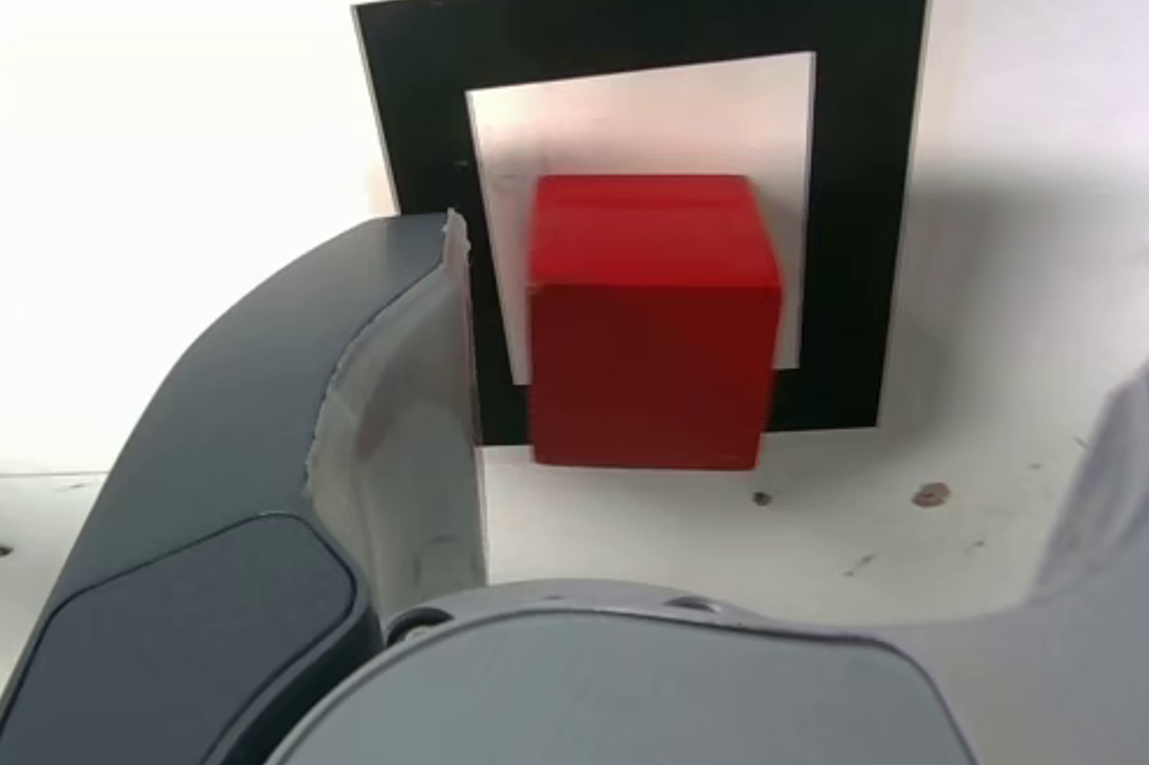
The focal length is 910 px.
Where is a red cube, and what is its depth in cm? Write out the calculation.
Location: (656, 288)
Endpoints: (530, 321), (777, 321)
Apparent span = 777 - 530 = 247 px
Physical span ≈ 3.8 cm
Distance from the camera = focal length · physical span / apparent span = 910 · 3.8 / 247 = 14.0 cm
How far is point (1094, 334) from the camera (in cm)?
18.3
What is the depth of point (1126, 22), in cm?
14.9
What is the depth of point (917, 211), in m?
0.172
